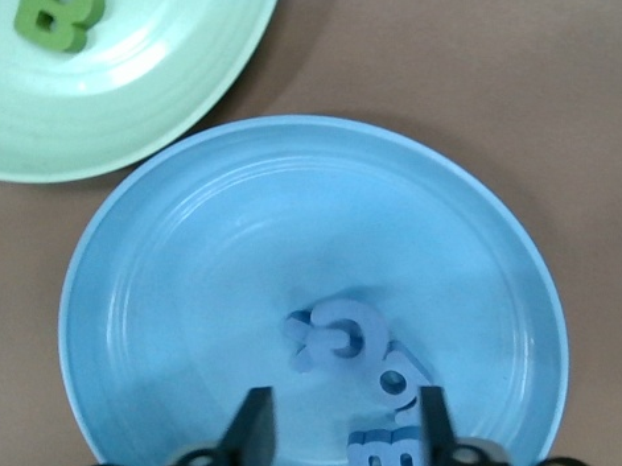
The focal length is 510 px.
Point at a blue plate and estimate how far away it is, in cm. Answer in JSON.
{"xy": [218, 288], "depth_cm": 21.2}
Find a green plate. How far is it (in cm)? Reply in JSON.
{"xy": [153, 77], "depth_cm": 18.8}
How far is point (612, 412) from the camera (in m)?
0.219
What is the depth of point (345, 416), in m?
0.221
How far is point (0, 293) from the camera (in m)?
0.225
